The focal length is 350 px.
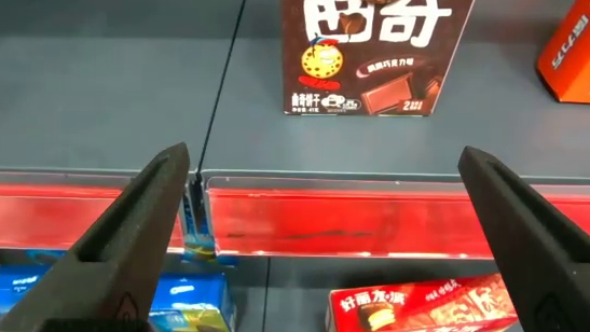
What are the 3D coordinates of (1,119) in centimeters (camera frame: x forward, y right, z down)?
(22.1, -18.2, -2.9)

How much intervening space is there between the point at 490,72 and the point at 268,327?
0.416 metres

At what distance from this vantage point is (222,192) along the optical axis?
0.197 metres

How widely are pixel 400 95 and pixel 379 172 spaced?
0.049m

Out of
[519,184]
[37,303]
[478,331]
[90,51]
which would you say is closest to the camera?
[37,303]

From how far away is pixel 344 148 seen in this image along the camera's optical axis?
0.205m

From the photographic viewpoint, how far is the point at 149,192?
0.095 metres

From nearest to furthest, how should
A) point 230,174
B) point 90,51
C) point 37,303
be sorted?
point 37,303, point 230,174, point 90,51

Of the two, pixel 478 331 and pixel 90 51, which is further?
pixel 478 331

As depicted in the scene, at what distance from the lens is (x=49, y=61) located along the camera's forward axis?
0.839 feet

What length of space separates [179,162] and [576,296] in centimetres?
10.4

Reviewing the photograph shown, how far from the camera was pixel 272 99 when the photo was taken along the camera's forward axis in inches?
9.07

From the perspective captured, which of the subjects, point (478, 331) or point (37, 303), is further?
point (478, 331)

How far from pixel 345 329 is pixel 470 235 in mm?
256

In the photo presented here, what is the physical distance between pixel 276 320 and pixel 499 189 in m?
0.456

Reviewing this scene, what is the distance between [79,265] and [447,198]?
178 millimetres

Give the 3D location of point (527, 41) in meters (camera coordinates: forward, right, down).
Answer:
(0.270, 0.181, -0.098)

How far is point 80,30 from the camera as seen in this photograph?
0.921 ft

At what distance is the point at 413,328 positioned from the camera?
41.4 cm

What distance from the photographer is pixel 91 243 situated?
0.078 metres

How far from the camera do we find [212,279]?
0.426 meters

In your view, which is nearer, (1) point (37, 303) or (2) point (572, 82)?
(1) point (37, 303)

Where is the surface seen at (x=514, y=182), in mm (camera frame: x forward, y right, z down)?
(98, 62, 5)
